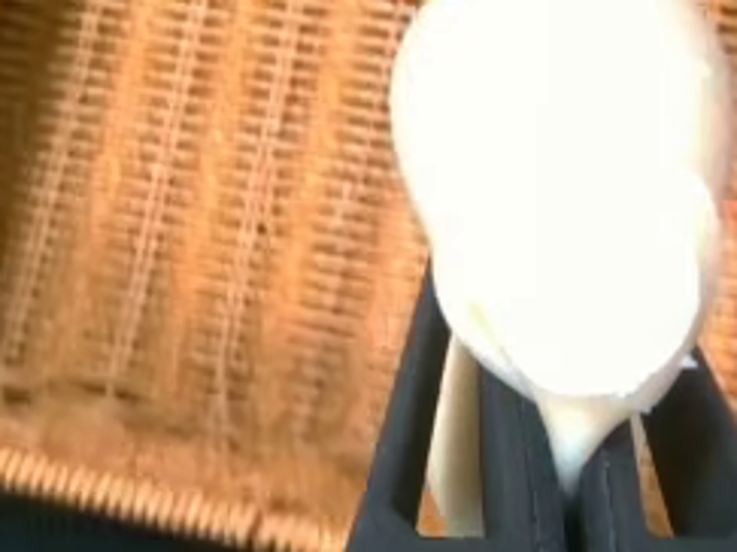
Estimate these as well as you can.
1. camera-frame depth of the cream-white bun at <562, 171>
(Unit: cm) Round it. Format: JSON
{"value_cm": 8}
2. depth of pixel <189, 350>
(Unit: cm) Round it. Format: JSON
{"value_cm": 28}
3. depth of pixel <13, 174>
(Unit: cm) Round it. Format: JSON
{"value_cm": 29}
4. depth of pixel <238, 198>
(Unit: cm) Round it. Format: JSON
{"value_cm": 28}
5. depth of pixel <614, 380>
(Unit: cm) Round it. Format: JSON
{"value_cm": 8}
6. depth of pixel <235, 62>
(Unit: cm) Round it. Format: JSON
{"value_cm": 28}
